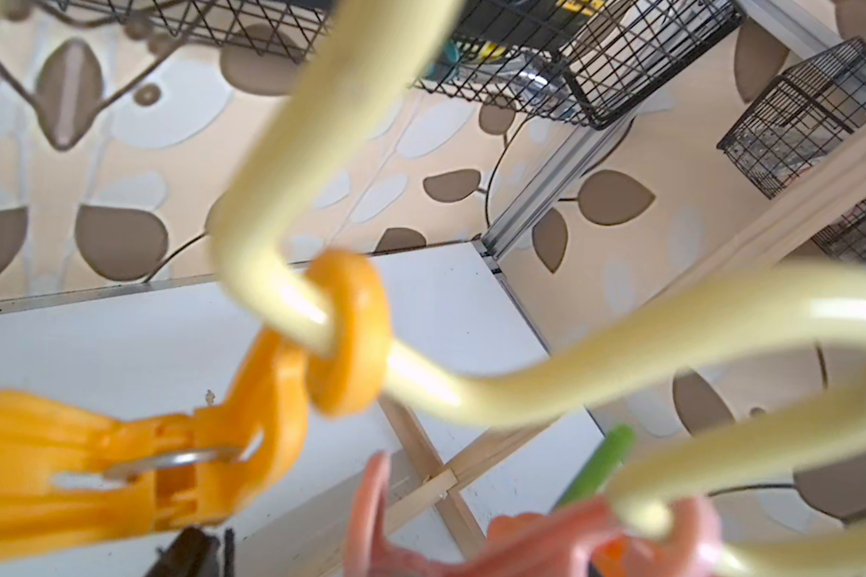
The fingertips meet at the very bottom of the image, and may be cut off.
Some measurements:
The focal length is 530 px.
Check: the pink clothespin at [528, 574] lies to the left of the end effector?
Nope
